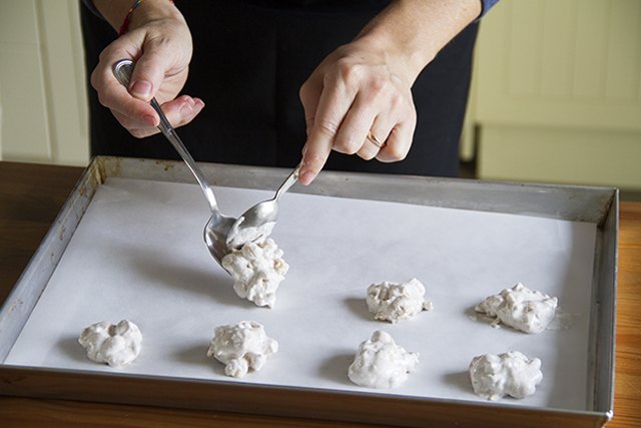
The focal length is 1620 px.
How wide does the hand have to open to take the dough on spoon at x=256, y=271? about 46 mm
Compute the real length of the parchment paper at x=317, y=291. about 392 mm
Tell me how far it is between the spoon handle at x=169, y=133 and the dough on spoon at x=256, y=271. about 123 mm
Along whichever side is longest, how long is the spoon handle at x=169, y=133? about 132 mm
